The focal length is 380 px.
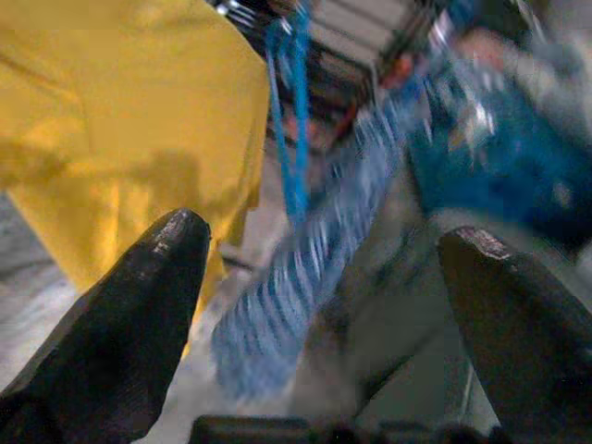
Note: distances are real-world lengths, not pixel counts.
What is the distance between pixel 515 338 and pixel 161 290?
6.9 cm

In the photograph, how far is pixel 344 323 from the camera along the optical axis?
3.227 ft

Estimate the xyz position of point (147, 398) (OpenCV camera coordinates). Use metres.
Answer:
(-0.028, 0.034, 0.071)

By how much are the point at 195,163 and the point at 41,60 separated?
9.52 inches

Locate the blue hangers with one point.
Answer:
[290,121]

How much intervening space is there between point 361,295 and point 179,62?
691 millimetres

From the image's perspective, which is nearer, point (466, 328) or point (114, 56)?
point (466, 328)

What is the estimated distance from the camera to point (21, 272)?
2.821 feet

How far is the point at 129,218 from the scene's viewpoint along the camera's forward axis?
0.548 m

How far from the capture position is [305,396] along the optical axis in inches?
34.97

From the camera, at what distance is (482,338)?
8.4 centimetres

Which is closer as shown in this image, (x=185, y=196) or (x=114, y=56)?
(x=114, y=56)

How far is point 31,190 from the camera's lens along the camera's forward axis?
1.391ft

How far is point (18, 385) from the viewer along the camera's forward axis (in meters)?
0.055

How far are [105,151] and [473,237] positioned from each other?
477 millimetres

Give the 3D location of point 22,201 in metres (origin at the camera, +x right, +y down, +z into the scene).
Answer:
(-0.312, -0.020, 0.423)

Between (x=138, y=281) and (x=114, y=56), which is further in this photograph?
(x=114, y=56)

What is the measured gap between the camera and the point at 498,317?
0.255 ft
